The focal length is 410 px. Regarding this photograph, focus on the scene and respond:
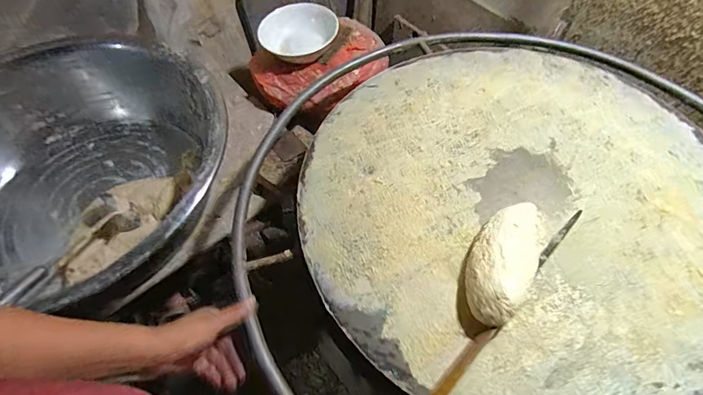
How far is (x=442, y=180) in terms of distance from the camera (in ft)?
1.97

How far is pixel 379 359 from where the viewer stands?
0.47m

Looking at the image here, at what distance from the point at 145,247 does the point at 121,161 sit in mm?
424

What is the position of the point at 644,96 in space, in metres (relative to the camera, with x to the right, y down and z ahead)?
(0.505, -0.175, 0.691)

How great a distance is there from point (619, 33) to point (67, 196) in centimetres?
122.8

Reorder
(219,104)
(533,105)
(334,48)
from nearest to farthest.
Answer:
(533,105)
(219,104)
(334,48)

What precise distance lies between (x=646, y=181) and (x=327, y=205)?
0.47 meters

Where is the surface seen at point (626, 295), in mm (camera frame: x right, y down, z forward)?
(338, 121, 496)

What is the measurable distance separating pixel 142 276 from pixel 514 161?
0.67 metres

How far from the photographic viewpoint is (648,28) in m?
0.81

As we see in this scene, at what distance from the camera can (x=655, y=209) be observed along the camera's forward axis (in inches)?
22.09

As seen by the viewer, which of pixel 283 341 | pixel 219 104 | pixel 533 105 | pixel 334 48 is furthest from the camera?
pixel 283 341

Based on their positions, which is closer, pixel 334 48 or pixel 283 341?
pixel 334 48

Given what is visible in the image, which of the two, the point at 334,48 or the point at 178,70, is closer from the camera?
the point at 178,70

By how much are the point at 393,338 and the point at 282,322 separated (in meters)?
0.94

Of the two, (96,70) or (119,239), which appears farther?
(96,70)

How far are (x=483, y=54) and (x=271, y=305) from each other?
1010 mm

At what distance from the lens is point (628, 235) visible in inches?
21.30

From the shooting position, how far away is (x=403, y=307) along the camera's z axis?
1.644 feet

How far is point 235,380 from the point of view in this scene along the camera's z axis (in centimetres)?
51.9

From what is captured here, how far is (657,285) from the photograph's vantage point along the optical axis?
50.2 centimetres

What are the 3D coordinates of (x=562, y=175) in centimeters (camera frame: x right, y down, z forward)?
(31.2, -3.3, 59.6)

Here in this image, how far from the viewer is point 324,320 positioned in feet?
4.38
